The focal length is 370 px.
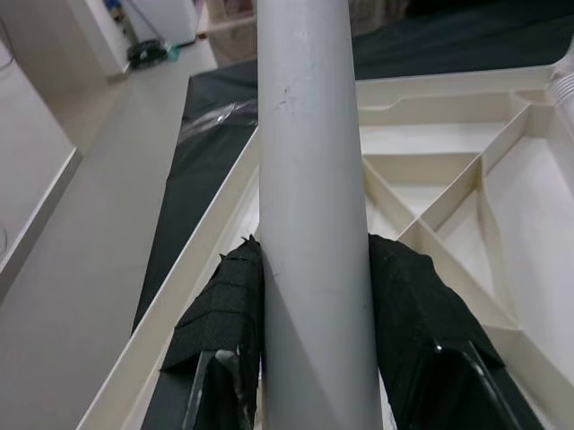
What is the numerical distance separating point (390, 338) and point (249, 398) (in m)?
0.03

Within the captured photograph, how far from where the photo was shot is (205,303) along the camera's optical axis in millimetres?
70

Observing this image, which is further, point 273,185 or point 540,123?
point 540,123

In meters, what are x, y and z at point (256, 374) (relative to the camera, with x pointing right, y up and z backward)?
(-0.006, -0.031, -0.069)

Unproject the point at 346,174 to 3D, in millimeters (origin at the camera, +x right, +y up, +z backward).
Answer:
(15, 10, -95)

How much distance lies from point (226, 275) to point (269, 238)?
18mm

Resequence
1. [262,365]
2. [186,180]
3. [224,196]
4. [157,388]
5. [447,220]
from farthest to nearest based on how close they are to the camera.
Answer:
[186,180] → [224,196] → [447,220] → [262,365] → [157,388]

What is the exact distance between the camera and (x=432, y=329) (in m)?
0.06

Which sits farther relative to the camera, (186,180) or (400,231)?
(186,180)

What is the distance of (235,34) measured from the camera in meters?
0.96

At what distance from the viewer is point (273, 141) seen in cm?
9.8

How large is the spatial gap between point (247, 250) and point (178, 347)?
3.1cm

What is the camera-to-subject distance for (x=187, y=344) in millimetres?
63

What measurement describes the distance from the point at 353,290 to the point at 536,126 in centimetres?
31.5

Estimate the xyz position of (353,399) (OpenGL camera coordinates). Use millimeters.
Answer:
(13, -40, -76)

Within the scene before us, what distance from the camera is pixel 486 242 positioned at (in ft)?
0.81

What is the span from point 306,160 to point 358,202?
1.7 cm

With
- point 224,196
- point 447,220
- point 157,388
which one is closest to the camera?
point 157,388

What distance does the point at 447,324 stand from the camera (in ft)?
0.20

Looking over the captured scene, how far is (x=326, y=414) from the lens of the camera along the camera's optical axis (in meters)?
0.07

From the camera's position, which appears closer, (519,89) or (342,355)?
(342,355)

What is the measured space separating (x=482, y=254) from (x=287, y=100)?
0.20 m

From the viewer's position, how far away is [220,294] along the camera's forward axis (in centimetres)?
7.1
